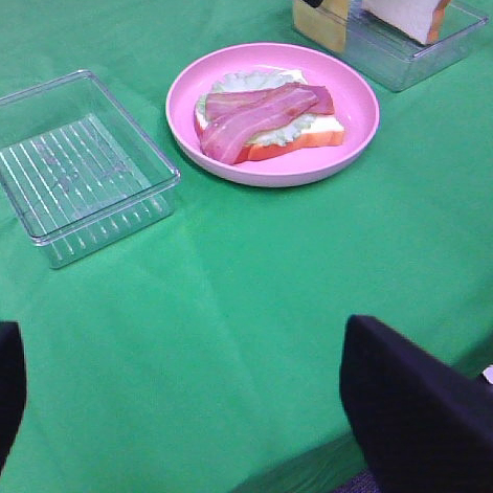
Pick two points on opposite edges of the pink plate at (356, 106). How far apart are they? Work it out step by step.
Physical span ≈ 20.7 cm
Edges: (166, 115), (378, 115)
Span in the image = 378 − 166 = 212 px
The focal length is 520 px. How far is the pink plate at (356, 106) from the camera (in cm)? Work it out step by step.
Depth = focal length × physical span / span in the image = 520 × 20.7 / 212 = 50.8 cm
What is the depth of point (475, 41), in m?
0.632
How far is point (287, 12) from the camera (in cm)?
69.3
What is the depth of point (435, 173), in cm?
49.4
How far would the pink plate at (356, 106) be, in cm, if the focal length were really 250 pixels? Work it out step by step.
Depth = focal length × physical span / span in the image = 250 × 20.7 / 212 = 24.4 cm
